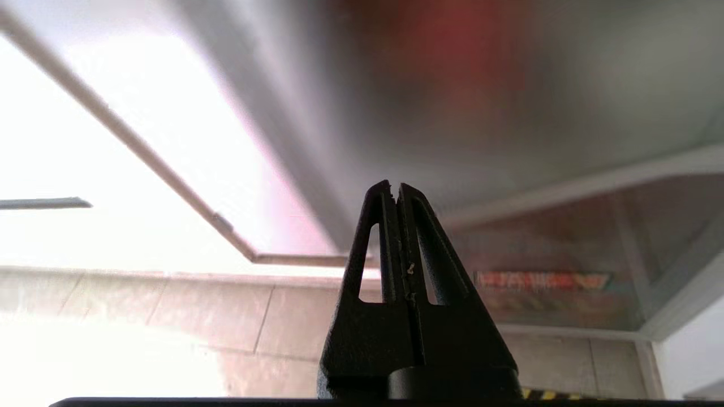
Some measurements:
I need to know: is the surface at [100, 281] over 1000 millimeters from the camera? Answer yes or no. yes
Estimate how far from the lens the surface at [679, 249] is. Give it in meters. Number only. 0.622
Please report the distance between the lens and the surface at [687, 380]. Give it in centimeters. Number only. 87.1
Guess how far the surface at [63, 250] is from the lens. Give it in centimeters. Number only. 175.6
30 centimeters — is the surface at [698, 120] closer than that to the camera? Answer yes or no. no
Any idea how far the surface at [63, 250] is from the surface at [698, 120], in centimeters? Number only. 229.2
